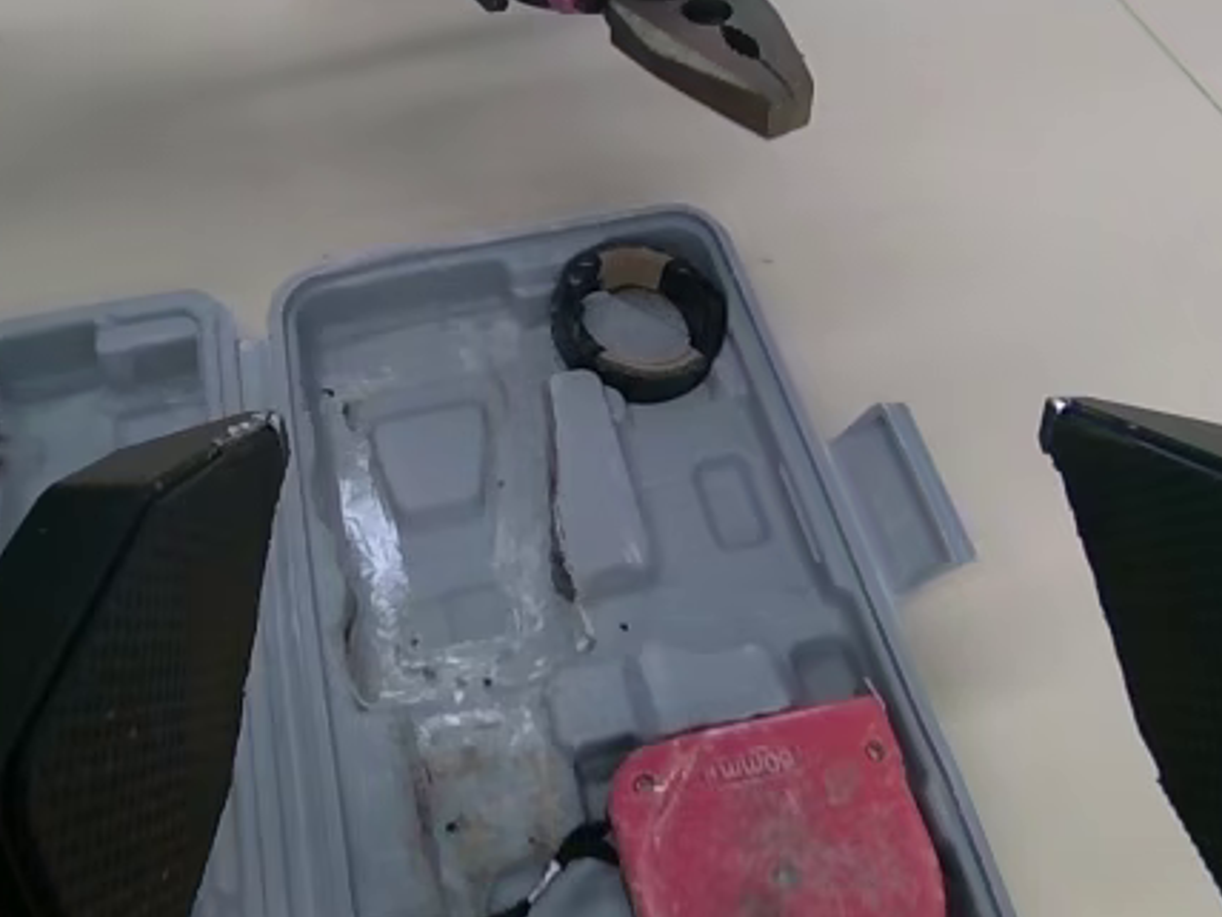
In the real world, how wide is the black tape roll?
(1) 3 cm (2) 10 cm (3) 7 cm (4) 4 cm
4
Please identify which of the black tape roll and the pliers is nearest the camera.
(1) the black tape roll (2) the pliers
2
